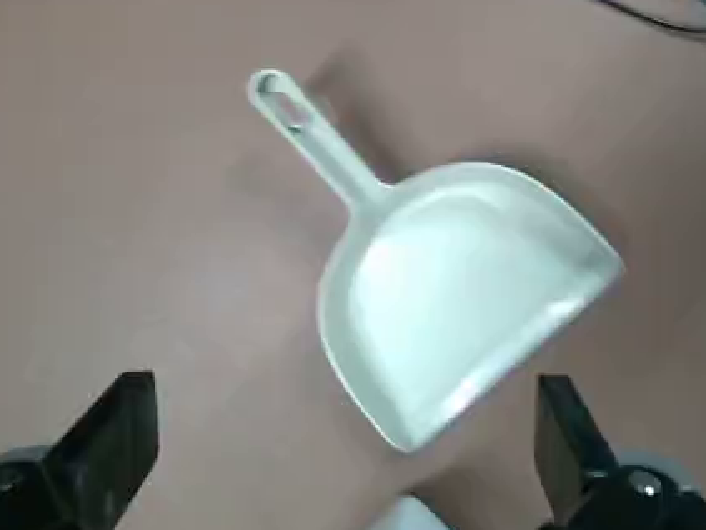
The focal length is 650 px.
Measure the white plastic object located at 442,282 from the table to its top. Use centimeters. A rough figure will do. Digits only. 4
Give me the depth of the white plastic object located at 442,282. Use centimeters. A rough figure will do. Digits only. 53
